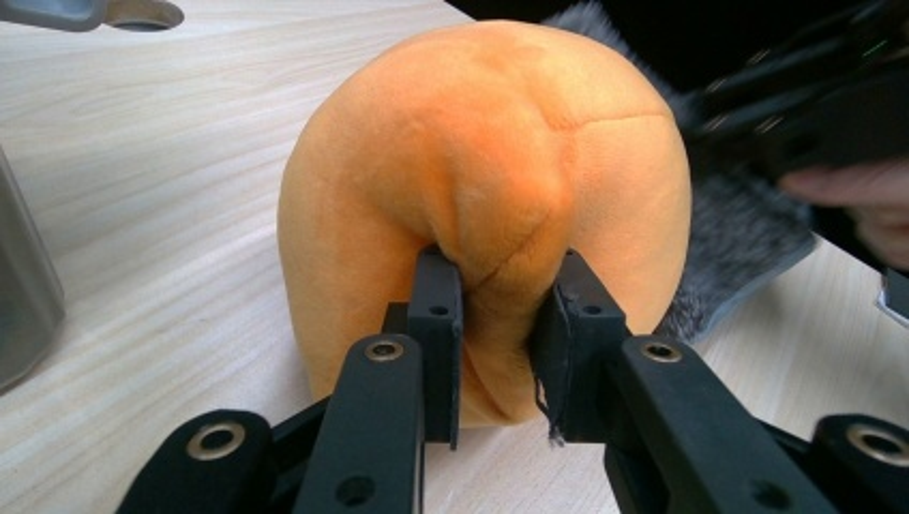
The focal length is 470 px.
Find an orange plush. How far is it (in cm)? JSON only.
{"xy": [489, 146], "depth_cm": 8.7}
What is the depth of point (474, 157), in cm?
8.5
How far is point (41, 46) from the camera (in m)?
0.242
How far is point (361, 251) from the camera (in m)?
0.099
